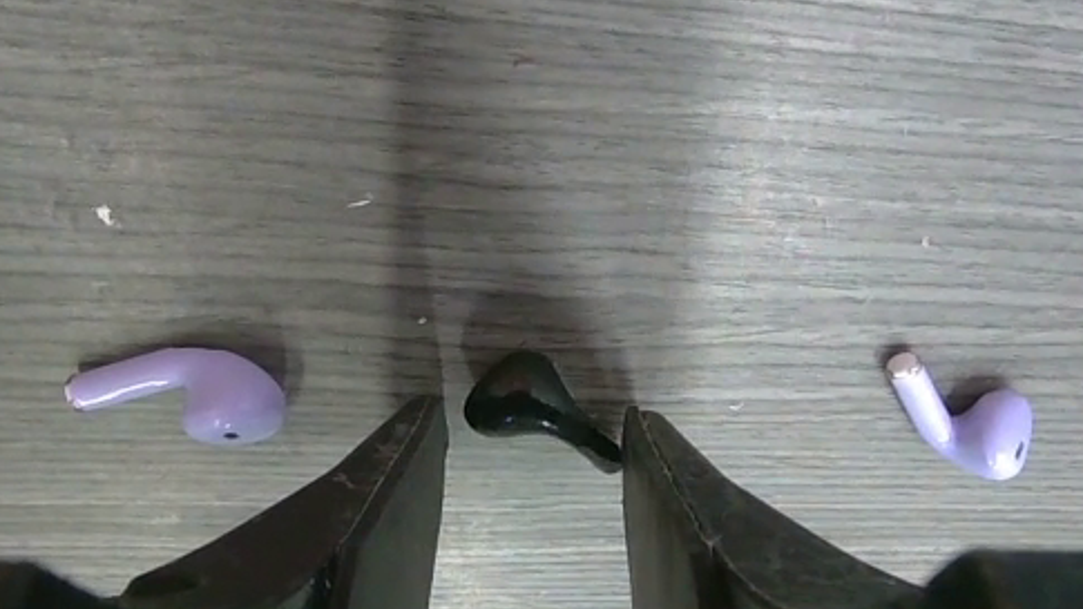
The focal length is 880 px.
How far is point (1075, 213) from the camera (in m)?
0.15
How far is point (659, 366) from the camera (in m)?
0.15
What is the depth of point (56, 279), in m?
0.13
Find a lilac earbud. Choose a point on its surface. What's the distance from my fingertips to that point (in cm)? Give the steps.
Where the fingertips would meet: at (527, 420), depth ≈ 14.9 cm
Lilac earbud: at (235, 404), depth ≈ 13.3 cm
Ahead = object depth - fingertip depth = 13.3 - 14.9 = -1.6 cm
Right of the fingertips ≈ -4.4 cm
Down from the fingertips ≈ -0.4 cm
Straight-line distance = √(ahead² + right² + down²) = √((-1.6)² + (-4.4)² + (-0.4)²) = 4.7 cm
